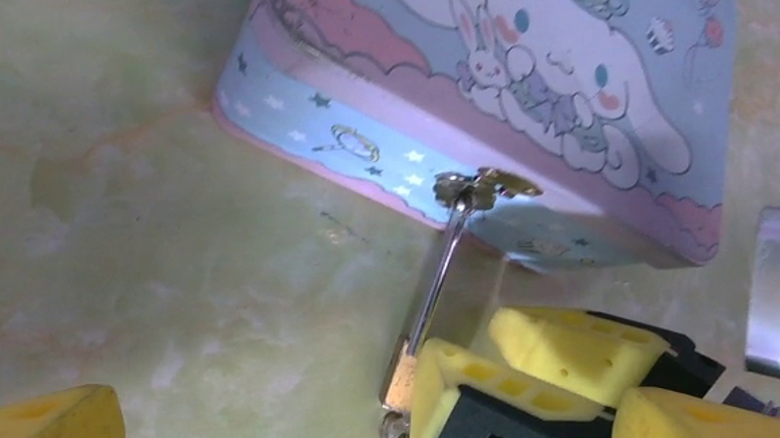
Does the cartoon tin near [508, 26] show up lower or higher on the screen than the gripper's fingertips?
Higher.
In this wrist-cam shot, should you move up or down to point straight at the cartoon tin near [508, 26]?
Up.
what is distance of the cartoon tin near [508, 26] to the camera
15.7 cm.
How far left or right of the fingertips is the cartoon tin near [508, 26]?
4.1 cm right.
